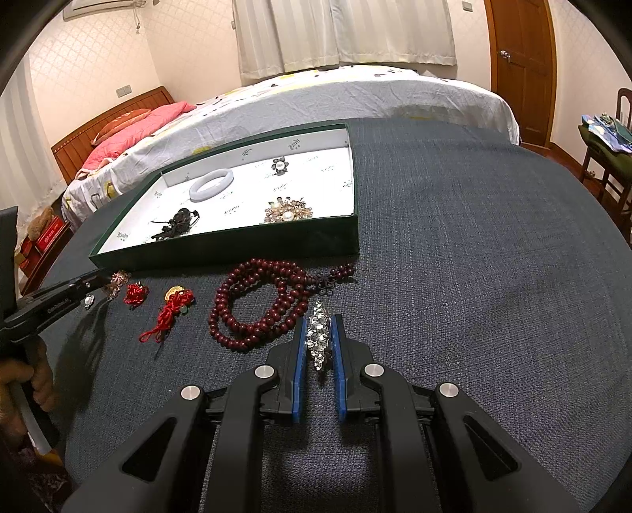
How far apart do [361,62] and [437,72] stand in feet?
1.968

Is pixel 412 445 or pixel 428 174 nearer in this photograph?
pixel 412 445

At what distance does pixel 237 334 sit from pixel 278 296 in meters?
0.036

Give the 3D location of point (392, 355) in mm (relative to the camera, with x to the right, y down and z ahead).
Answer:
(39, 48, 119)

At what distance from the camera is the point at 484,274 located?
138 millimetres

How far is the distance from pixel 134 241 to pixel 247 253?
0.218m

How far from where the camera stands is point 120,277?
20.7 cm

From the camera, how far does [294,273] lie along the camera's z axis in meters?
0.159

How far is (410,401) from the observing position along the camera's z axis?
6.1cm

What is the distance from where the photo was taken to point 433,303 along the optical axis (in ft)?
0.437

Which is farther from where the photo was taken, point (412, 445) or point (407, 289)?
point (407, 289)

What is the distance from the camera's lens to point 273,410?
62mm

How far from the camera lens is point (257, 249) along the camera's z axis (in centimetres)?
17.1

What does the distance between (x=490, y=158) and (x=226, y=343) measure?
14.03 inches

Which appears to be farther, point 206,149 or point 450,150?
point 206,149

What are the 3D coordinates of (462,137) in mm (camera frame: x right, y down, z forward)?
(242, -215, 315)

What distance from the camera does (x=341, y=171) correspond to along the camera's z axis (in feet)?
0.844

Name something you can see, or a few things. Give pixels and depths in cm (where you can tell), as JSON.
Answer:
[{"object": "wooden headboard", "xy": [110, 118]}, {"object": "dark round table", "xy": [493, 257], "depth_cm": 14.5}]
